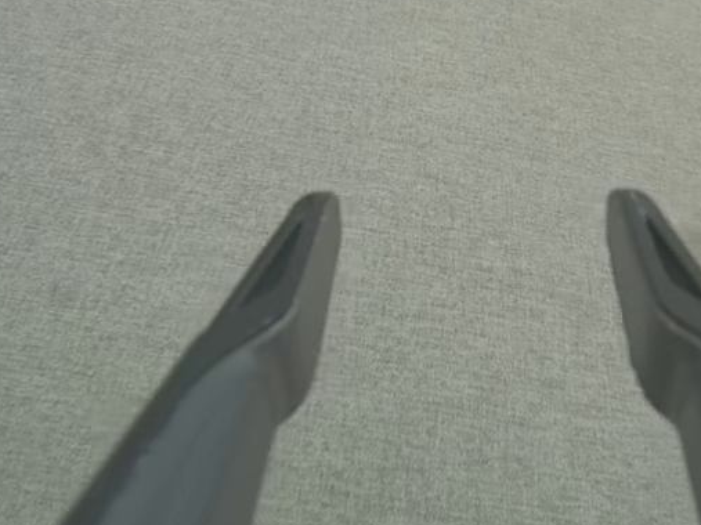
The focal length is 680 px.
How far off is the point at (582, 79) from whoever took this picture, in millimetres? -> Around 302 millimetres.
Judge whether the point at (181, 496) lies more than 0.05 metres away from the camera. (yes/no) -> yes
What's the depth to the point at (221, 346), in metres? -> About 0.080 metres.
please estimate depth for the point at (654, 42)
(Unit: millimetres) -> The point at (654, 42) sits about 331 millimetres away.
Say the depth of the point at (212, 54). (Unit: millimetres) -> 284 millimetres.
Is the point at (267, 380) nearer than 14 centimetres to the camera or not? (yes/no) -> yes
